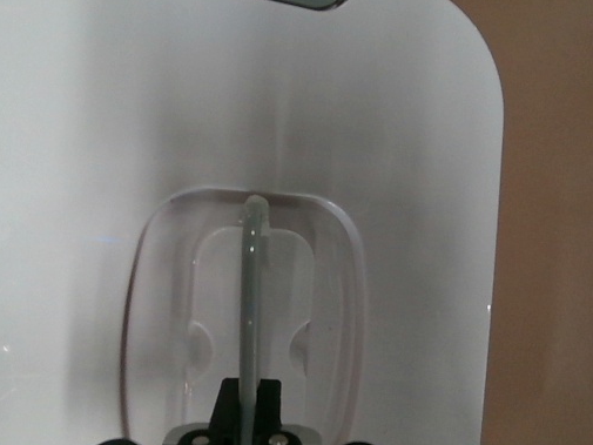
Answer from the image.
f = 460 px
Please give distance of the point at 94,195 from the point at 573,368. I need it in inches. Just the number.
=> 17
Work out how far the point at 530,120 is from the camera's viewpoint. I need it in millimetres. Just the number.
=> 404
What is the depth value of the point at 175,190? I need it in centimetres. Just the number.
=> 19
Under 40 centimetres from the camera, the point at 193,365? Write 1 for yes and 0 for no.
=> 1
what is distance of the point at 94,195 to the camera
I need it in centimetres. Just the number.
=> 18
